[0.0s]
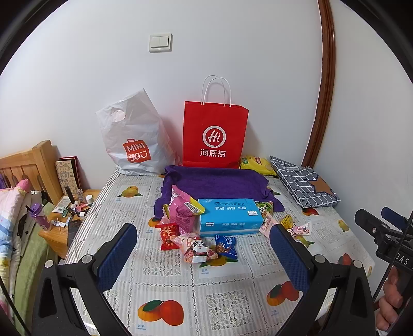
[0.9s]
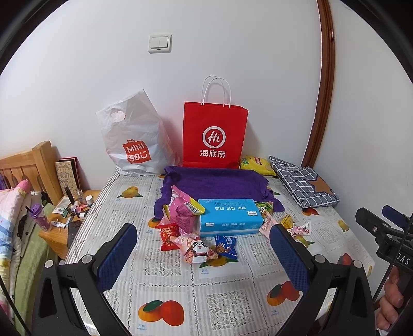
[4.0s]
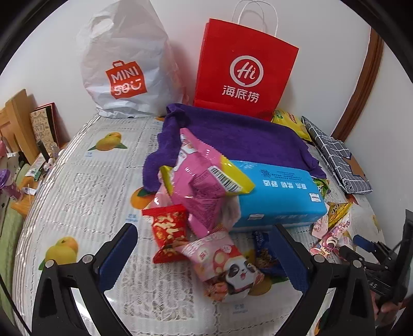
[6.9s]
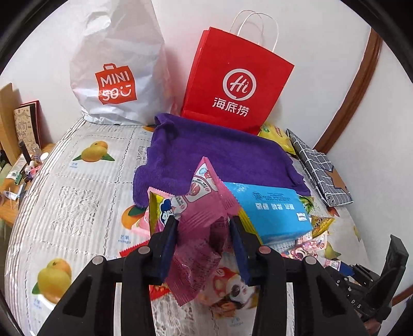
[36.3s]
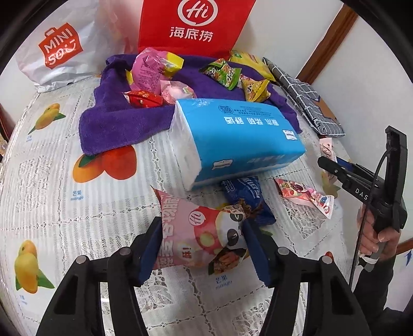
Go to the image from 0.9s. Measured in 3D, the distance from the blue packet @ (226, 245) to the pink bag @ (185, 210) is 12 cm.
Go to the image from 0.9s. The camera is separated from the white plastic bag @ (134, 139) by 49 cm.
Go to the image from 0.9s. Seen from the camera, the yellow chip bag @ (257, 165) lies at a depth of 66 cm.
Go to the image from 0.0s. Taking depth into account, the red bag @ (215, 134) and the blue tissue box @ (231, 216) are 32 cm apart.
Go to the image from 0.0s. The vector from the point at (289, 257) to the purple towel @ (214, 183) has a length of 50 cm.
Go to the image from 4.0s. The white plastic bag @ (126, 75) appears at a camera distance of 27 cm.
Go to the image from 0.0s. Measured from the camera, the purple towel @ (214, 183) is 57 cm away.
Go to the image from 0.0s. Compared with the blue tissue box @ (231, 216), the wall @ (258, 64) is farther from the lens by 15 cm.
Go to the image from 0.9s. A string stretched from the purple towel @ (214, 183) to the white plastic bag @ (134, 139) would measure 32 cm.
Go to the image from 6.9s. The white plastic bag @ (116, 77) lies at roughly 24 cm from the camera.
